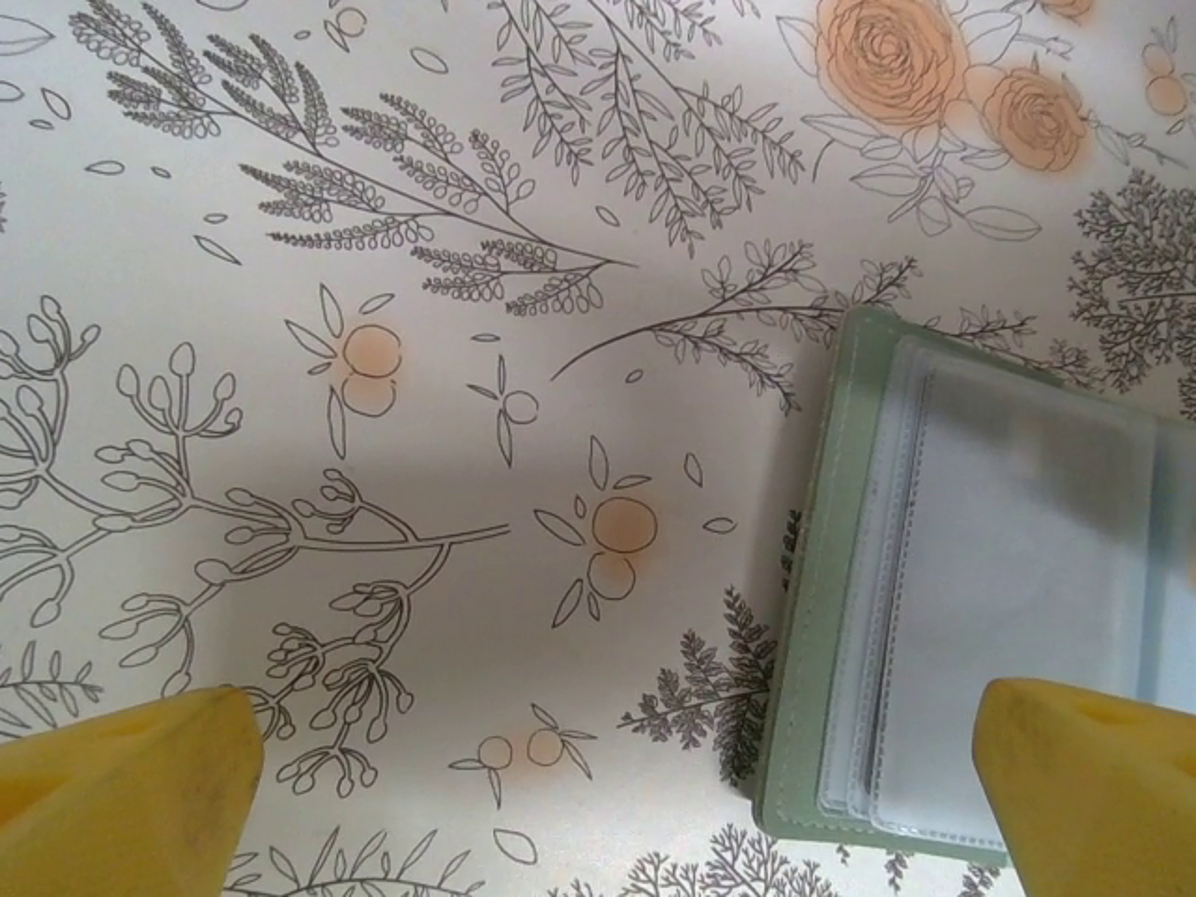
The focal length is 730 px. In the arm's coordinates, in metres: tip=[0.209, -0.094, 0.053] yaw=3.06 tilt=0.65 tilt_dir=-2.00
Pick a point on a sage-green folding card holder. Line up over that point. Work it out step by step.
Sage-green folding card holder: at (972, 598)
Going straight down, the gripper lands at: (559, 670)
Gap right in the image ≈ 0.086 m
Gap up in the image ≈ 0.011 m
Image right, in the arm's axes = (cos(yaw), sin(yaw)) = (cos(3.06), sin(3.06)) = (-0.997, 0.082)
Image up, in the arm's axes = (-sin(yaw), cos(yaw)) = (-0.082, -0.997)
Move = gap right × image right + gap up × image up = 0.086 × (-0.997, 0.082) + 0.011 × (-0.082, -0.997) = (-0.087, -0.004) m
New position = tip + move = (0.209, -0.094) + (-0.087, -0.004) = (0.122, -0.098) m
Distance to move = √((-0.087)² + (-0.004)²) = 0.087 m
Lined up to begin with (within 0.02 m)? 0.087 ≥ 0.02, so no
